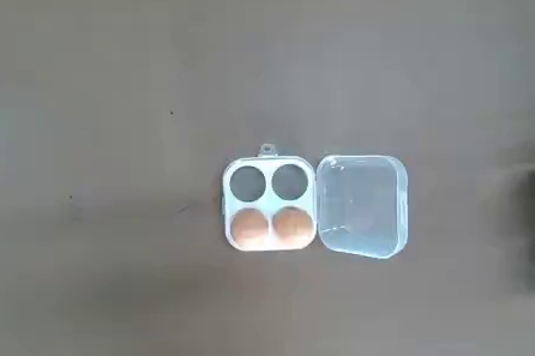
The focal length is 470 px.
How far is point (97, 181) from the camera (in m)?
0.545
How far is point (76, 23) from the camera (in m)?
0.521
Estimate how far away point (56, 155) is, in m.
0.541
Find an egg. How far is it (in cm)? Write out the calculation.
Location: (293, 223)
Edges: (293, 207), (293, 247)
Size in pixels = 247 − 207 = 40 px
Actual size ≈ 4.3 cm
Depth = focal length × actual size ÷ size in pixels = 470 × 4.3 ÷ 40 = 50.5 cm
